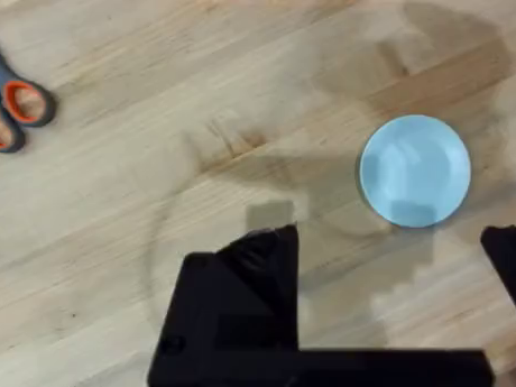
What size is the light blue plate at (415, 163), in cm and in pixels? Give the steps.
Physical span ≈ 11.4 cm
Opposite edges: (415, 116), (415, 227)
Span in pixels = 227 - 116 = 111 px
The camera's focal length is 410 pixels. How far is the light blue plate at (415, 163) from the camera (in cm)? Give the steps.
Distance from the camera = focal length × physical span / span in pixels = 410 × 11.4 / 111 = 42.1 cm
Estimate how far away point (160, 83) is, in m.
0.412
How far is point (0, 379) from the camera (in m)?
0.410
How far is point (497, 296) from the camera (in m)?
0.435
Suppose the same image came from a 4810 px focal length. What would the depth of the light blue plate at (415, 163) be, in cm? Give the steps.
Distance from the camera = focal length × physical span / span in pixels = 4810 × 11.4 / 111 = 494.0 cm
